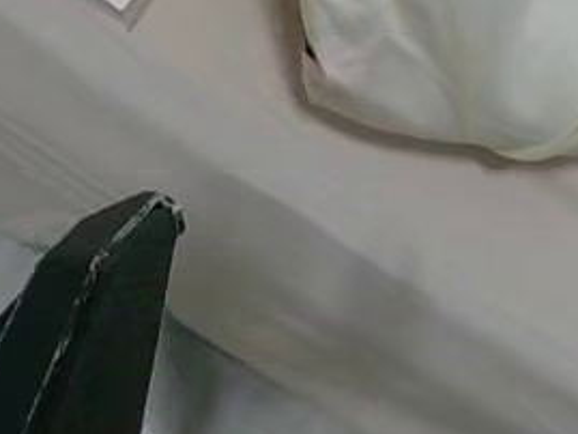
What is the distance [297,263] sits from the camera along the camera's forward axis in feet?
1.253

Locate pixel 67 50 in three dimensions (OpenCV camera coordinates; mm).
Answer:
(-82, -63, 340)

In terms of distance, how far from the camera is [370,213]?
13.48 inches

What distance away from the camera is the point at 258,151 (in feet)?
1.117

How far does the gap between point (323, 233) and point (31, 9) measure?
139 mm

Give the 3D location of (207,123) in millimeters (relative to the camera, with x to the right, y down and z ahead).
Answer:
(-30, -35, 339)

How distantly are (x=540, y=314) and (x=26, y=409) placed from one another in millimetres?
296

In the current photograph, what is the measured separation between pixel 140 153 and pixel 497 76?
15.4 cm

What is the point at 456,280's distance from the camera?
0.350m

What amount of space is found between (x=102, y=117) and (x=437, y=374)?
7.22 inches

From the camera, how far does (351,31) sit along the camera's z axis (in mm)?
282

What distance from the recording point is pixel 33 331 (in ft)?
0.268

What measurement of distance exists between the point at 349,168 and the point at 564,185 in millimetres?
83

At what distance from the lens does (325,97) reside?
1.021 feet

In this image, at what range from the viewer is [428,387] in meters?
0.413

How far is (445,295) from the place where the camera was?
357 mm

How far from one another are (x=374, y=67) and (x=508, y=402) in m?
0.175

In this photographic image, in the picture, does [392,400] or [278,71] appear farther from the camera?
[392,400]

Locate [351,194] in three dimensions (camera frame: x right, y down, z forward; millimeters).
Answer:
(25, -8, 339)
